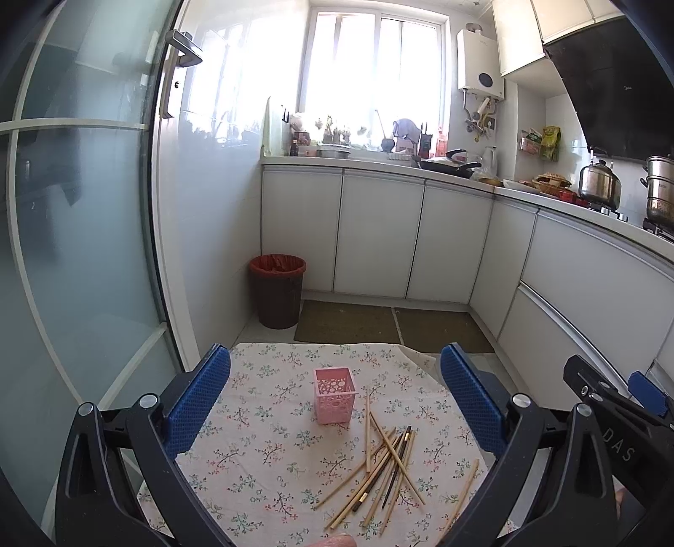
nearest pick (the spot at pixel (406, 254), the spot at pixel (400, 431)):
The spot at pixel (400, 431)
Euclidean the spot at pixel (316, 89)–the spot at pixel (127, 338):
75.6 inches
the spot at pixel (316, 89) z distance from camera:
60.7 inches
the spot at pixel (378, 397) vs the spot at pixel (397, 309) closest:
The spot at pixel (378, 397)
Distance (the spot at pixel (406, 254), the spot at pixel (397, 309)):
13.2 inches
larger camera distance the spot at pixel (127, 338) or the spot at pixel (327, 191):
The spot at pixel (327, 191)
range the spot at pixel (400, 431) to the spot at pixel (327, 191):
41.4 inches
